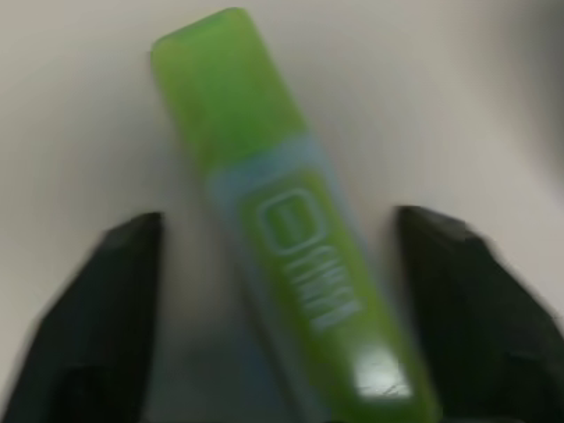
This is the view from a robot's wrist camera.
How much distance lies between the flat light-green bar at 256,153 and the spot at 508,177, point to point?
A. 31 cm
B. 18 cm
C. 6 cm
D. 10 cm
C. 6 cm
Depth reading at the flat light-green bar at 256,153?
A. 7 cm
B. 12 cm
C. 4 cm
B. 12 cm
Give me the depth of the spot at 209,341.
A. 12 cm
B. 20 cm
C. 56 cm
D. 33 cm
A. 12 cm
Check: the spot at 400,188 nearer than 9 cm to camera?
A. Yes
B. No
B. No
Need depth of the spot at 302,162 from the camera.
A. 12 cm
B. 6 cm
A. 12 cm
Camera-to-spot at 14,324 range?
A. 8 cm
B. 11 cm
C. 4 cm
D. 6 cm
B. 11 cm
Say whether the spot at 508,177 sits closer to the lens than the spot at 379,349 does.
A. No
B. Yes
A. No
